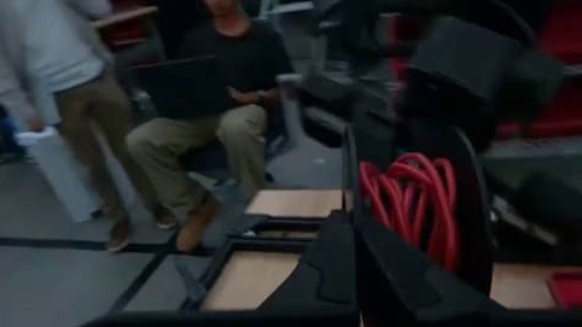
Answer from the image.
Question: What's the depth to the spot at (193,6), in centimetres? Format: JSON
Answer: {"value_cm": 375.9}

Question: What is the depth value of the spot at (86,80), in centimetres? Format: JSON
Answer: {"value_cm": 180.1}

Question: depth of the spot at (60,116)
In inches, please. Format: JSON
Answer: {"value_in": 72.1}

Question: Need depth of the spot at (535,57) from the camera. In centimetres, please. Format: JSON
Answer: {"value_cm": 18.0}

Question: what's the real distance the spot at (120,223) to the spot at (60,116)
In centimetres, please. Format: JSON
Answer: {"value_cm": 64.9}

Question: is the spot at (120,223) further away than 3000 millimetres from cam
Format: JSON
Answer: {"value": false}

